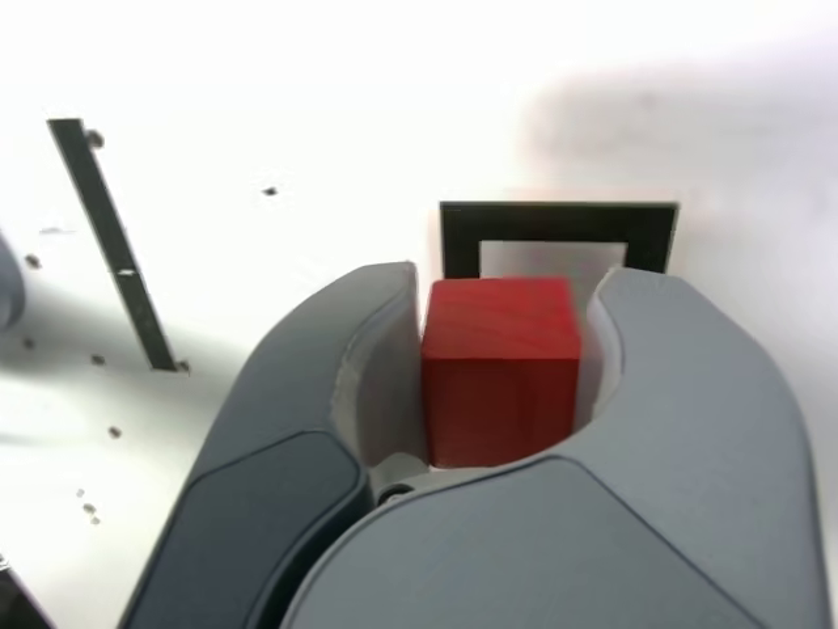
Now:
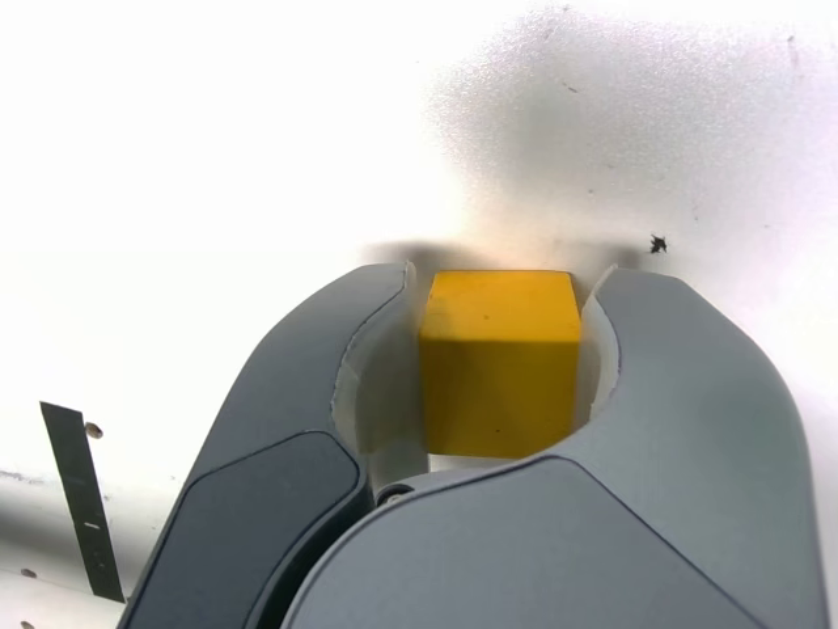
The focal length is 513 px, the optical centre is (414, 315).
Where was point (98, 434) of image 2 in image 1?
[100, 144]
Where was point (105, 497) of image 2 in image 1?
[125, 225]
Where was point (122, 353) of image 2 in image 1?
[87, 14]
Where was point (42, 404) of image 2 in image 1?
[49, 123]
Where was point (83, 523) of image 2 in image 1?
[117, 272]
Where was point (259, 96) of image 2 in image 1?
out of view
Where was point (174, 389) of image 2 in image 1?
[140, 43]
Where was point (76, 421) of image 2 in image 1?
[78, 126]
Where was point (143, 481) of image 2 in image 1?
[148, 188]
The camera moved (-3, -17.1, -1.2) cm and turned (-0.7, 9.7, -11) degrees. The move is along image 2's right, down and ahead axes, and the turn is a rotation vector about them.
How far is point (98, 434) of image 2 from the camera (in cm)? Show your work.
Match in image 1: (100, 144)
Lens distortion: small
Corrected for the turn = (100, 144) rotated by (0.7, -9.7, 11) degrees = (11, 42)
Disparity in y = 42 − 434 = -392 px
Pixels from centre = 42 − 315 = -273 px
Depth = (focal length × move down − pixels from centre × move ahead) / disparity = (513 × (-17.1) − (-273) × (-1.2)) / (-392) = (-8772.3 − 327.6) / (-392) = -9099.9 / (-392) = 23.2 cm
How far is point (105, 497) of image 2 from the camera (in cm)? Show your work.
Match in image 1: (125, 225)
Lens distortion: small
Corrected for the turn = (125, 225) rotated by (0.7, -9.7, 11) degrees = (24, 138)
Disparity in y = 138 − 497 = -359 px
Pixels from centre = 138 − 315 = -177 px
Depth = (focal length × move down − pixels from centre × move ahead) / disparity = (513 × (-17.1) − (-177) × (-1.2)) / (-359) = (-8772.3 − 212.4) / (-359) = -8984.7 / (-359) = 25.0 cm
